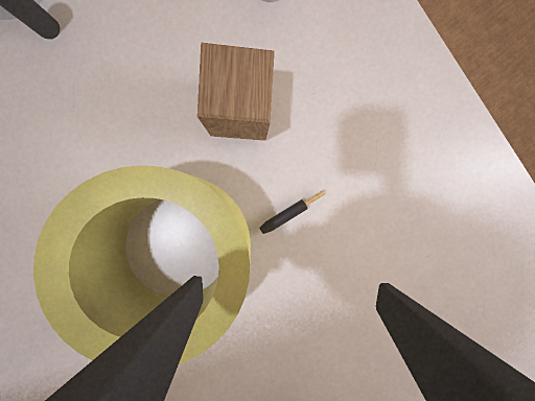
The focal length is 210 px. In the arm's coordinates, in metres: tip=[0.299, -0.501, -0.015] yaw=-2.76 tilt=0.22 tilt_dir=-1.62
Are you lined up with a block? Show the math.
Block: at (235, 91)
Spot straight below the gripper: (275, 255)
Offset right in the image ≈ -0.030 m
Offset up in the image ≈ 0.105 m
Image right, in the arm's axes = (cos(yaw), sin(yaw)) = (cos(-2.76), sin(-2.76)) = (-0.928, -0.372)
Image up, in the arm's axes = (-sin(yaw), cos(yaw)) = (0.372, -0.928)
Move = offset right · image right + offset up · image up = -0.030 · (-0.928, -0.372) + 0.105 · (0.372, -0.928) = (0.067, -0.086) m
New position = tip + move = (0.299, -0.501) + (0.067, -0.086) = (0.366, -0.587) m
Length of the move = √(0.067² + (-0.086)²) = 0.109 m
Lined up (within 0.02 m)? 0.109 ≥ 0.02, so no
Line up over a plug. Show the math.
Plug: at (288, 213)
Spot straight below the gripper: (275, 255)
Offset right in the image ≈ 0.008 m
Offset up in the image ≈ 0.034 m
Image right, in the arm's axes = (cos(yaw), sin(yaw)) = (cos(-2.76), sin(-2.76)) = (-0.928, -0.372)
Image up, in the arm's axes = (-sin(yaw), cos(yaw)) = (0.372, -0.928)
Move = offset right · image right + offset up · image up = 0.008 · (-0.928, -0.372) + 0.034 · (0.372, -0.928) = (0.005, -0.035) m
New position = tip + move = (0.299, -0.501) + (0.005, -0.035) = (0.304, -0.536) m
Length of the move = √(0.005² + (-0.035)²) = 0.035 m
Lined up before the move (within 0.02 m)? 0.035 ≥ 0.02, so no
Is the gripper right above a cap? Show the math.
Cap: at (32, 17)
Spot straight below the gripper: (275, 255)
Offset right in the image ≈ -0.161 m
Offset up in the image ≈ 0.155 m
Image right, in the arm's axes = (cos(yaw), sin(yaw)) = (cos(-2.76), sin(-2.76)) = (-0.928, -0.372)
Image up, in the arm's axes = (-sin(yaw), cos(yaw)) = (0.372, -0.928)
Move = offset right · image right + offset up · image up = -0.161 · (-0.928, -0.372) + 0.155 · (0.372, -0.928) = (0.207, -0.084) m
New position = tip + move = (0.299, -0.501) + (0.207, -0.084) = (0.506, -0.585) m
Length of the move = √(0.207² + (-0.084)²) = 0.223 m
Lined up (within 0.02 m)? 0.223 ≥ 0.02, so no
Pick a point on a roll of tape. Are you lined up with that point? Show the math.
Roll of tape: at (100, 270)
Spot straight below the gripper: (275, 255)
Offset right in the image ≈ -0.111 m
Offset up in the image ≈ -0.003 m
Image right, in the arm's axes = (cos(yaw), sin(yaw)) = (cos(-2.76), sin(-2.76)) = (-0.928, -0.372)
Image up, in the arm's axes = (-sin(yaw), cos(yaw)) = (0.372, -0.928)
Move = offset right · image right + offset up · image up = -0.111 · (-0.928, -0.372) + (-0.003) · (0.372, -0.928) = (0.102, 0.044) m
New position = tip + move = (0.299, -0.501) + (0.102, 0.044) = (0.401, -0.457) m
Length of the move = √(0.102² + 0.044²) = 0.111 m
Lined up (within 0.02 m)? 0.111 ≥ 0.02, so no
